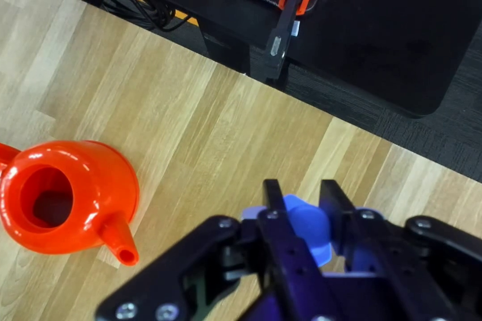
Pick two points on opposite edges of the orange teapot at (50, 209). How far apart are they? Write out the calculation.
Real size ≈ 9.7 cm
Endpoints: (50, 141), (50, 254)
Size in pixels = 254 - 141 = 113 px
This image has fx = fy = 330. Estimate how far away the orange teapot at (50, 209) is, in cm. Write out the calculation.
Depth = focal length · real size / size in pixels = 330 · 9.7 / 113 = 28.3 cm
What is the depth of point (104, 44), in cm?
36.7
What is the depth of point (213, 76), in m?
0.360
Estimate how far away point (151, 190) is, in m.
0.357
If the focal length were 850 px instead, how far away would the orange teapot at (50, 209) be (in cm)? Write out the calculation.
Depth = focal length · real size / size in pixels = 850 · 9.7 / 113 = 73.0 cm
